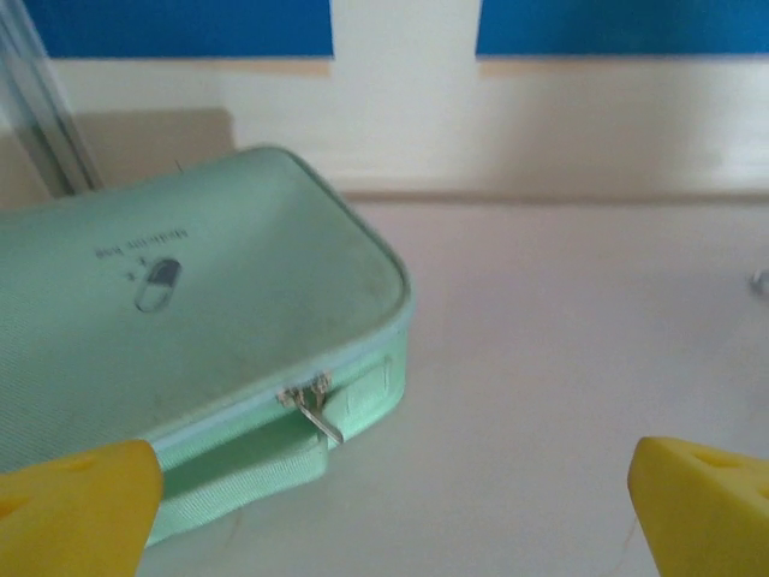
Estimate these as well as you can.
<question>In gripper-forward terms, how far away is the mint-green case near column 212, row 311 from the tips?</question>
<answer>15.0 centimeters</answer>
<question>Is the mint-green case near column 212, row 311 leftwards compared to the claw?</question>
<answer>yes</answer>
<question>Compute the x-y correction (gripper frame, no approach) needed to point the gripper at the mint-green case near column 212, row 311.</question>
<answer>left 9.5 centimeters, down 4.8 centimeters</answer>
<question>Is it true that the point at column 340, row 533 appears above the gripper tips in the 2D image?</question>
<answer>no</answer>
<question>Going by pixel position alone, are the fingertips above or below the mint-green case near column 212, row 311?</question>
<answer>below</answer>
